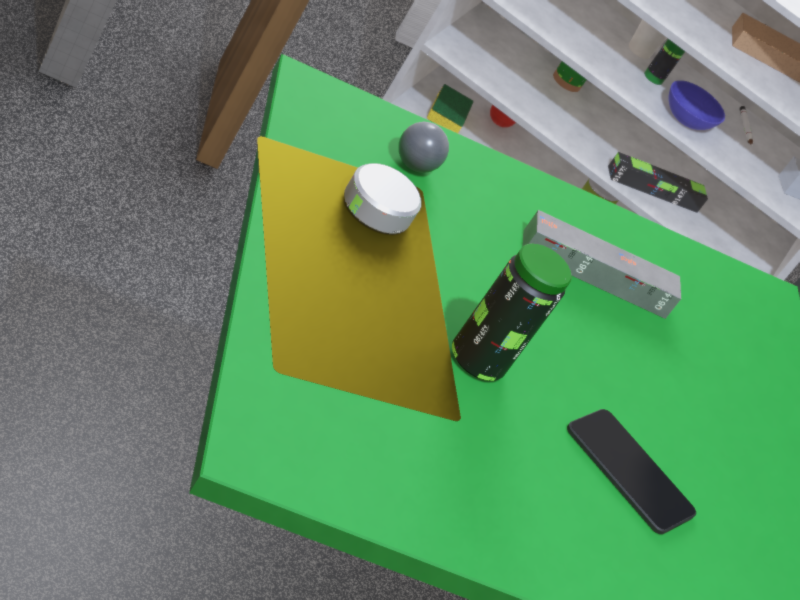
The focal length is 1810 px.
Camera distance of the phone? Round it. 6 feet
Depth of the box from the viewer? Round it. 7 feet
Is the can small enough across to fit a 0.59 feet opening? Yes
